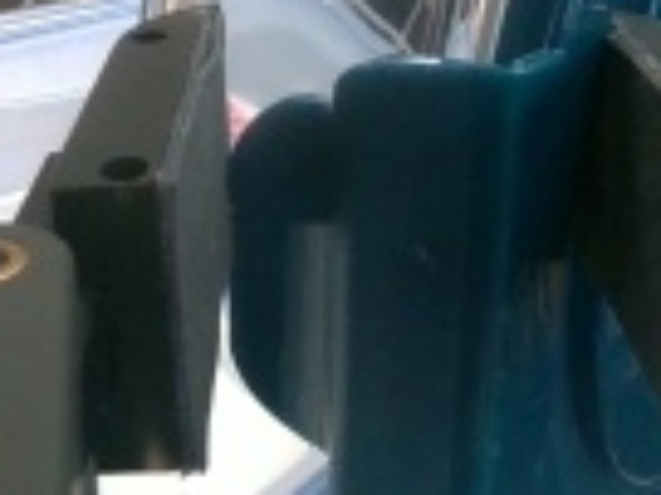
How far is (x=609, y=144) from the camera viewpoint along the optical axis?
10.8cm

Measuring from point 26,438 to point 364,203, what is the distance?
0.172 feet

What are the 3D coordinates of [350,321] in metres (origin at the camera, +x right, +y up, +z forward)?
(0.002, -0.008, 0.115)

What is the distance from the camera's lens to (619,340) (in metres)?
0.14

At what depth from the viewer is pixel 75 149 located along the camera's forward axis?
0.09 m

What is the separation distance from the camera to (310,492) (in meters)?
0.19

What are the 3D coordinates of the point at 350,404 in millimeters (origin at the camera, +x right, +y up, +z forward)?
(2, -17, 120)

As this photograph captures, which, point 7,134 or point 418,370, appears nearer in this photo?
point 418,370

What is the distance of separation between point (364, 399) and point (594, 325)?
0.03 m

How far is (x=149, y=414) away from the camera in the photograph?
0.09m

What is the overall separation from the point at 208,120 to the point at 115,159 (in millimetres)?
18

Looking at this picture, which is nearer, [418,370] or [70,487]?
[70,487]

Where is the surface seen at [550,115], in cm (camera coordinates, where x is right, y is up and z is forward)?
(2.2, 1.3, 10.4)

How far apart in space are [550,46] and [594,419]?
0.06 meters

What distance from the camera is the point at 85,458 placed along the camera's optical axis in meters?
0.07

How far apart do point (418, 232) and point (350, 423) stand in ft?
0.09

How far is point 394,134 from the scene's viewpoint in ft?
0.34

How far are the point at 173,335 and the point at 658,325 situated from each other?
0.04 m

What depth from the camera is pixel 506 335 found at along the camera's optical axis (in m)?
0.11

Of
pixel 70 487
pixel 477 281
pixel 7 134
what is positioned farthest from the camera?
pixel 7 134

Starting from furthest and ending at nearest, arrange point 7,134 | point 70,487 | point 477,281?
point 7,134 > point 477,281 > point 70,487

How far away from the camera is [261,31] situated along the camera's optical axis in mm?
141
